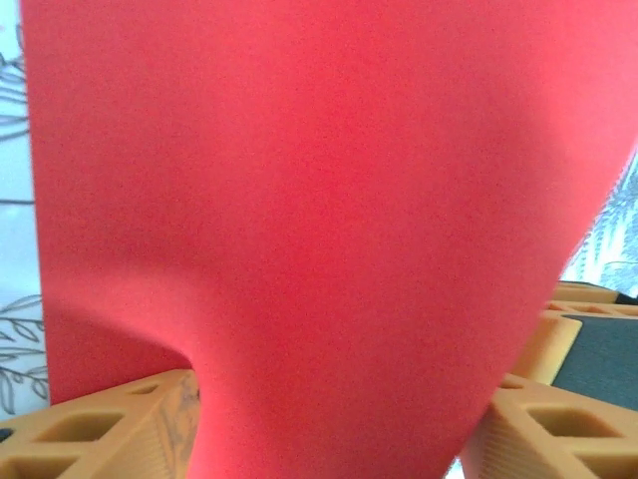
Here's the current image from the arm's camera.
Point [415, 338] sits 78 mm from the camera.
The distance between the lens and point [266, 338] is 79 mm.
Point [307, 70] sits 64 mm from the camera.
